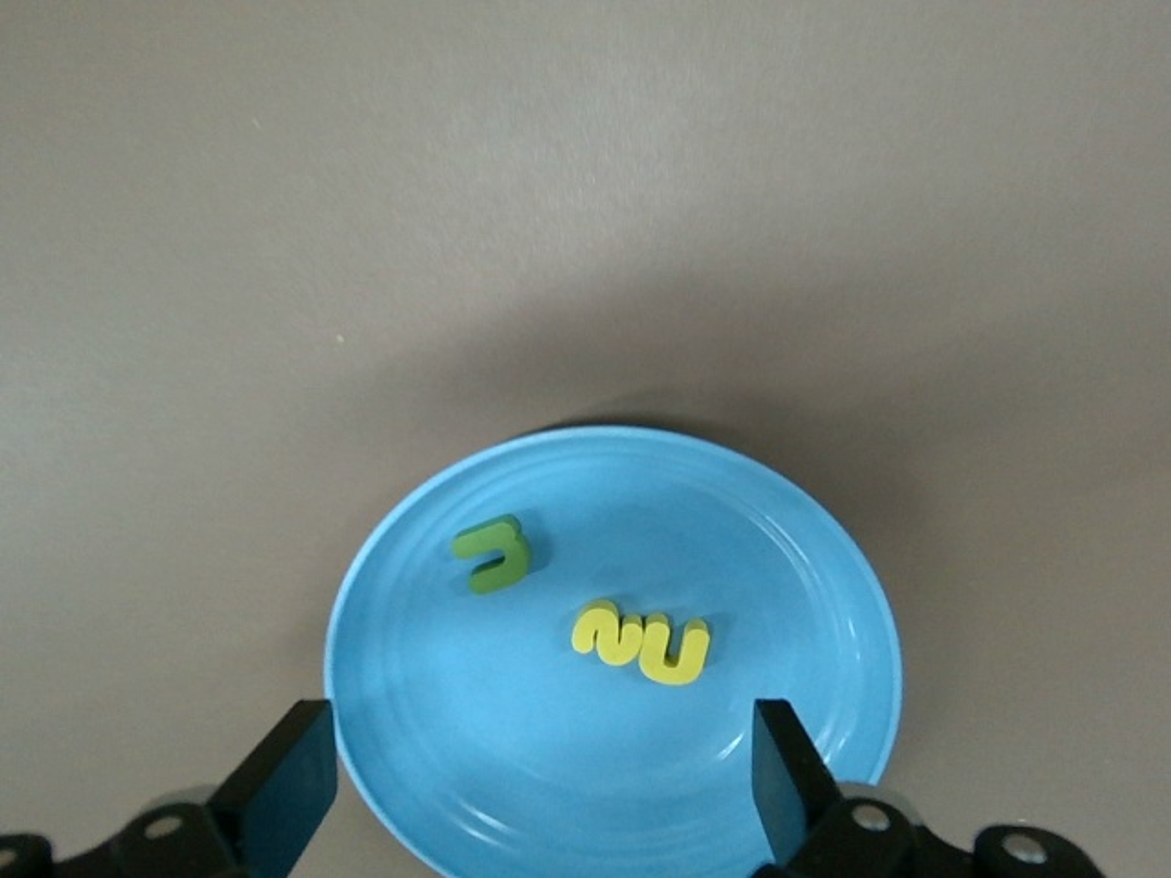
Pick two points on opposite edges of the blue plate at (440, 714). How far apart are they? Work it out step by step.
Actual size ≈ 19.0 cm
Edges: (326, 652), (901, 652)
Size in the image = 901 - 326 = 575 px
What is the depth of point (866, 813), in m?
0.10
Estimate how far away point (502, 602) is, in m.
0.25
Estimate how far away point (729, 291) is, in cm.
22.5
